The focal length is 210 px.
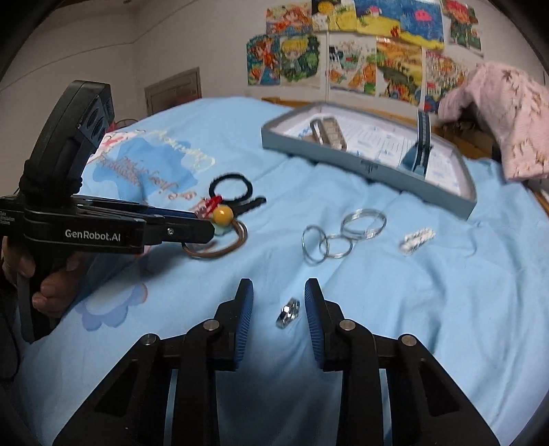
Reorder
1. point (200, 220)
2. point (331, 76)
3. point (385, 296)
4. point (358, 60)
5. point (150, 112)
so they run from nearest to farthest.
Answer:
point (385, 296) < point (200, 220) < point (358, 60) < point (331, 76) < point (150, 112)

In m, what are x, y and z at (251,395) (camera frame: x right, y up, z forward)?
(-0.013, -0.086, 0.085)

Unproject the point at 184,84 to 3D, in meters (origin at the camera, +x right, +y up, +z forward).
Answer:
(-0.781, 1.258, 1.362)

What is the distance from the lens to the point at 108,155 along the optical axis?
0.874 feet

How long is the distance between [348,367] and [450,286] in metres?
0.115

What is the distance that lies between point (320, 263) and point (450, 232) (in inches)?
5.90

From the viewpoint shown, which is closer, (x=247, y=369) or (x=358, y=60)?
(x=247, y=369)

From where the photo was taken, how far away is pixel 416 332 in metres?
0.096

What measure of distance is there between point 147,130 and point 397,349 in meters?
0.521

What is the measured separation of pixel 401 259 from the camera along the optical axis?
148mm

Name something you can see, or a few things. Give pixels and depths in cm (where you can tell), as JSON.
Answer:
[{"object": "blue strap", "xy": [420, 144], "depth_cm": 20.1}, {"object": "watch band", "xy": [329, 132]}, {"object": "small silver ring", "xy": [288, 313]}, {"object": "white clip", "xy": [417, 240], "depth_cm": 16.3}, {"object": "grey-blue box", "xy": [371, 168], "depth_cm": 24.9}]

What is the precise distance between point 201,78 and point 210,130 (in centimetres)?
143.0

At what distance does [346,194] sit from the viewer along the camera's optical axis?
0.232m

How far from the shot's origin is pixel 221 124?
383 mm

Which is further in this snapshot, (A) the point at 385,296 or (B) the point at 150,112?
(B) the point at 150,112

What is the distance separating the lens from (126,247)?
0.093m

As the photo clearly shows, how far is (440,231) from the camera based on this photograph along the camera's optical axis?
17.2 cm

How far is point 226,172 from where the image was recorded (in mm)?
287
